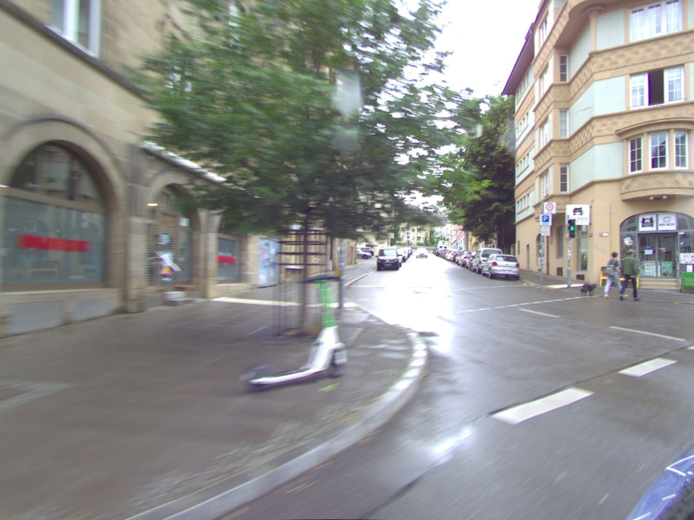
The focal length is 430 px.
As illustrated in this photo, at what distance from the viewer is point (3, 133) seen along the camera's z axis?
641cm

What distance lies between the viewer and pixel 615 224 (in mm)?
21392

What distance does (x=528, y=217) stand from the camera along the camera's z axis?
35.6m

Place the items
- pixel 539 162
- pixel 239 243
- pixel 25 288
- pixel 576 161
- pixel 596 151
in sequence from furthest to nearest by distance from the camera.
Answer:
1. pixel 539 162
2. pixel 576 161
3. pixel 596 151
4. pixel 239 243
5. pixel 25 288

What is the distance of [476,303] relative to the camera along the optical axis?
44.0ft

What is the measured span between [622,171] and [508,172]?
23.8 m

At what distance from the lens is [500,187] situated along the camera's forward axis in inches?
1636

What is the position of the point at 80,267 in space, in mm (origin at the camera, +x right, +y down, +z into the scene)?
(-5222, 135, 8279)

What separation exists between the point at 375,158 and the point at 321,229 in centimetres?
187

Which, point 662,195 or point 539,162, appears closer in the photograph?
point 662,195

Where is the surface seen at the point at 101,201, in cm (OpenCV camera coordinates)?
(-531, -122, 912)

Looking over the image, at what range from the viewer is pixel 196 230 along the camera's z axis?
1256cm

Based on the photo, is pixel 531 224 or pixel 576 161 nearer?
pixel 576 161

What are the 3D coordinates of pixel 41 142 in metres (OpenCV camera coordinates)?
(-5.35, -1.97, 7.36)

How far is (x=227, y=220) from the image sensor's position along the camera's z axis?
26.5 feet

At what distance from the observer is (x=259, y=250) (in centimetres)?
1730

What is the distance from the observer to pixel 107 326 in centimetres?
766

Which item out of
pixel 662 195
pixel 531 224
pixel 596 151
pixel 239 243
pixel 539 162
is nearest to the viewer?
pixel 239 243

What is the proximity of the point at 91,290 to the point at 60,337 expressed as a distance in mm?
1797

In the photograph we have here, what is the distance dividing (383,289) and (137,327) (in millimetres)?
11118

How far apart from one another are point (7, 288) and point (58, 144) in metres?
2.67

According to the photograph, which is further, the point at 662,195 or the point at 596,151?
the point at 596,151

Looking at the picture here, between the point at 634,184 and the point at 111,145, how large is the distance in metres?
21.9
